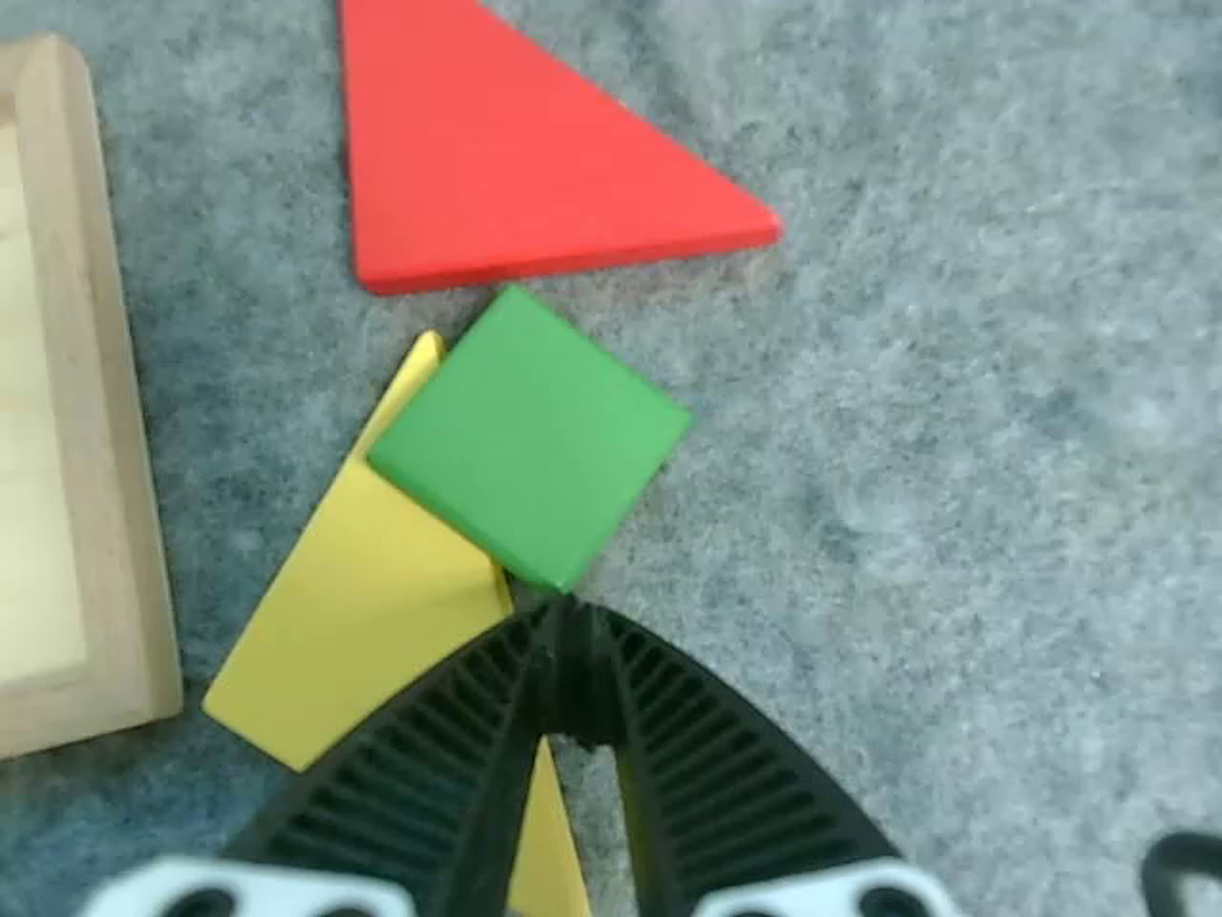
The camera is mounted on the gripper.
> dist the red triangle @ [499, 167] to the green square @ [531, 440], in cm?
5
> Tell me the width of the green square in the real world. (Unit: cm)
4
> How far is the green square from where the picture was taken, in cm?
13
